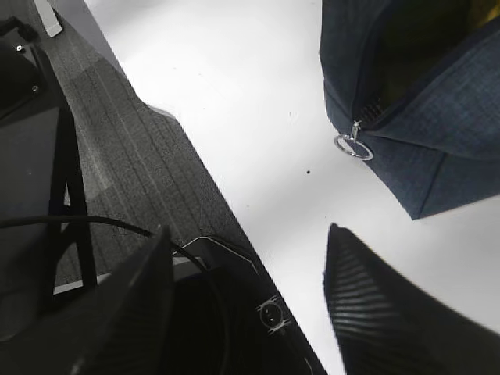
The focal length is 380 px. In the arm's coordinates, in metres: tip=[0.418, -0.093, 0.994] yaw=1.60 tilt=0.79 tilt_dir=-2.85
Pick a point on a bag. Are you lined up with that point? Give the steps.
Bag: pixel (412, 72)
Where the gripper would land, going straight down: (309, 284)
Offset right in the picture ~ 0.098 m
Offset up in the picture ~ 0.166 m
Picture right, in the arm's axes = (cos(yaw), sin(yaw)) = (cos(1.60), sin(1.60)) = (-0.029, 1.000)
Picture up, in the arm's axes = (-sin(yaw), cos(yaw)) = (-1.000, -0.029)
Move = offset right * picture right + offset up * picture up = 0.098 * (-0.029, 1.000) + 0.166 * (-1.000, -0.029) = (-0.169, 0.093) m
New position = tip + move = (0.418, -0.093) + (-0.169, 0.093) = (0.249, 0.000) m
Length of the move = sqrt((-0.169)**2 + 0.093**2) = 0.193 m
Lined up (within 0.02 m)? 0.193 >= 0.02, so no
